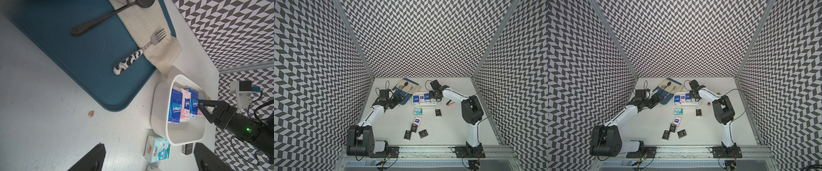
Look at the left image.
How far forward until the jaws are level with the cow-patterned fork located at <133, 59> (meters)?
0.156
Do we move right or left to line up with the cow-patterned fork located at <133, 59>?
left
